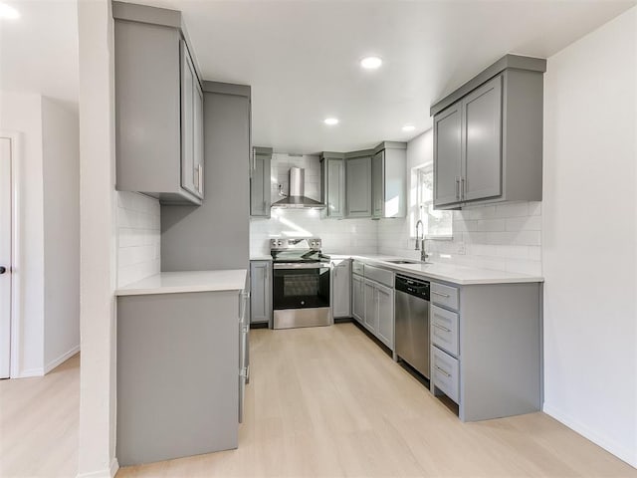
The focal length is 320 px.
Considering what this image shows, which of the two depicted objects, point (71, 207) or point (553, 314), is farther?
point (71, 207)

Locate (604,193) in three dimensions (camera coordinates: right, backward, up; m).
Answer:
(1.66, -1.88, 0.26)

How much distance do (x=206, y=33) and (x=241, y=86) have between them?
0.65 meters

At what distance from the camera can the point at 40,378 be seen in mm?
2705

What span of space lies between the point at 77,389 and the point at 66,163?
2031mm

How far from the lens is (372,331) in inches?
145

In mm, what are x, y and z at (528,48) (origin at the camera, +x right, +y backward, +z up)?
(1356, -2094, 1234)

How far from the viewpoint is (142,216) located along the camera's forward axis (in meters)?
2.11

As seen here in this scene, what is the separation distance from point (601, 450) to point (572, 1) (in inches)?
96.2

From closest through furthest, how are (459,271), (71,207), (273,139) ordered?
(459,271) → (71,207) → (273,139)

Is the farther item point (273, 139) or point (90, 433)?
point (273, 139)

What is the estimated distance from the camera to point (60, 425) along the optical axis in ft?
6.70

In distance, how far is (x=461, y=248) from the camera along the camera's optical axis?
10.2ft

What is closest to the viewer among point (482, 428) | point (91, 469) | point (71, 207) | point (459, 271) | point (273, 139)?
point (91, 469)

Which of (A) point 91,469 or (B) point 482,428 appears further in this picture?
(B) point 482,428

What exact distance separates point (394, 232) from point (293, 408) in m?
2.89

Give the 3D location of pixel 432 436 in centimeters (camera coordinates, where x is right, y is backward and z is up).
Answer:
(69, -196, -120)

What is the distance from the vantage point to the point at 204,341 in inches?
70.6

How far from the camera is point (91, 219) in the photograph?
1.58 metres

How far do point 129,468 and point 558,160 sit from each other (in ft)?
10.3

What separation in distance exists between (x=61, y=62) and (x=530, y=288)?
12.0 feet

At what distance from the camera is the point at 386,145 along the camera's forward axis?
13.7 feet

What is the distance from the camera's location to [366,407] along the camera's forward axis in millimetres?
2285
